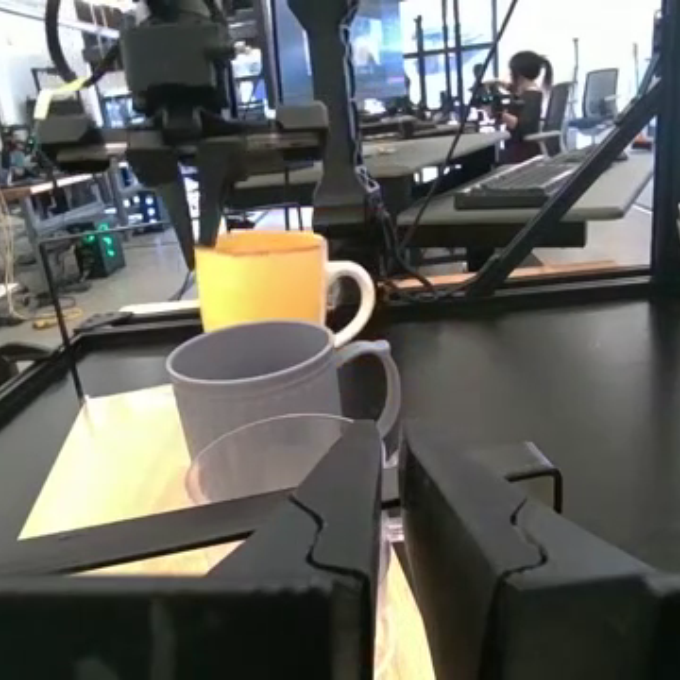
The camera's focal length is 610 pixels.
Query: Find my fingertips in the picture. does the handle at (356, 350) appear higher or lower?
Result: higher
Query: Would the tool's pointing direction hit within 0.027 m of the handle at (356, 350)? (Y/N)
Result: N
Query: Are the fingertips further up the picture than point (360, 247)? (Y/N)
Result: N
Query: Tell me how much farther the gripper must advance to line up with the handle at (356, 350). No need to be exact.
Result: approximately 8 in
